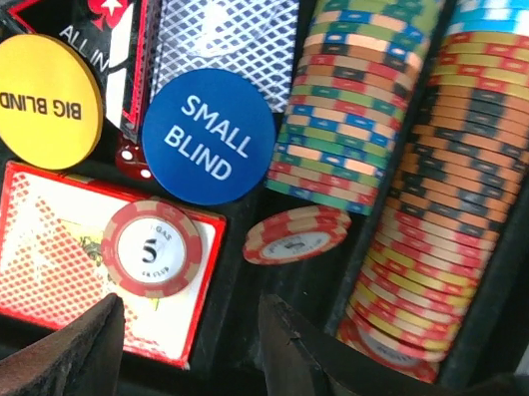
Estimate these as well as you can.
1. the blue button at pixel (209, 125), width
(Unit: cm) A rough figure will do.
Close to 5 centimetres.
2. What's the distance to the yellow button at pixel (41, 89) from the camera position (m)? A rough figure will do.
Depth: 0.15 metres.
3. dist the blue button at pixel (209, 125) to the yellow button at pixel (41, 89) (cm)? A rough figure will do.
The distance is about 6 centimetres.
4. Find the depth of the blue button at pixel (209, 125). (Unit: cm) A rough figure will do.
Looks like 15 centimetres.
